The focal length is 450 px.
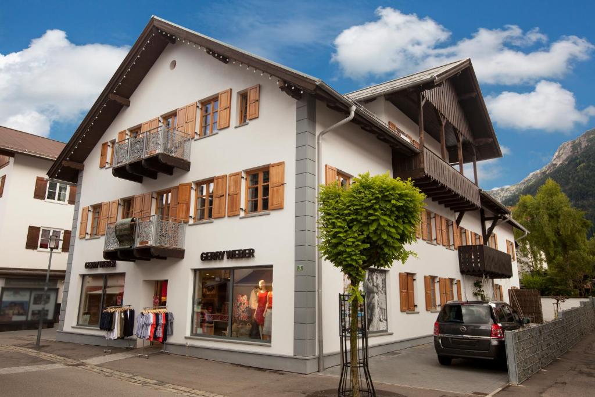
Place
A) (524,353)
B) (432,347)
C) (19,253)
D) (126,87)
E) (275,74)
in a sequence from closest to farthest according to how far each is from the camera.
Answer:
(524,353)
(275,74)
(432,347)
(126,87)
(19,253)

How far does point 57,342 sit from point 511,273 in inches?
894

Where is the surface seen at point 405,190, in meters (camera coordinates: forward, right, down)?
(7.86, 1.89, -0.13)

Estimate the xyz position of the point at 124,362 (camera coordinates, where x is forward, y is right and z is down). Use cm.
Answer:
(1268, -490, 465)

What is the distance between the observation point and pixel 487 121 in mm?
22953

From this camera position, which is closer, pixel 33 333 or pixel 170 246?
pixel 170 246

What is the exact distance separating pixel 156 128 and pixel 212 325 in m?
6.76

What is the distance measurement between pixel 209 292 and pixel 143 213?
4.58 metres

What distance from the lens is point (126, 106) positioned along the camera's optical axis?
62.3 ft

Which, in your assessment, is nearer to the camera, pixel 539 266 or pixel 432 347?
pixel 432 347

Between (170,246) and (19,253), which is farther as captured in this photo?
(19,253)

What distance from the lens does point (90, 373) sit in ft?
37.0

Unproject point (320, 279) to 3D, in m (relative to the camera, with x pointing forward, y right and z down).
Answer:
(11.39, 0.58, 2.05)

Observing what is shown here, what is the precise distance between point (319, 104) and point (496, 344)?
7753mm

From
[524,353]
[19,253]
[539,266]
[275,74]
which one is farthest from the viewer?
[539,266]

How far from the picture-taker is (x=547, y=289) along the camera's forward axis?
34812mm

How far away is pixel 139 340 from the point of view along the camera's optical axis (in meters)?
15.4

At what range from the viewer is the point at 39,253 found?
84.1ft

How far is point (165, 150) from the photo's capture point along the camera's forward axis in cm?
1509

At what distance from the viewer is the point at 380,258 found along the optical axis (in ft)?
26.4

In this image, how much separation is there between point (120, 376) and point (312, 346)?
467cm

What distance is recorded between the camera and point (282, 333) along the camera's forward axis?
11453mm

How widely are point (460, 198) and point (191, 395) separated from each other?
46.9 feet
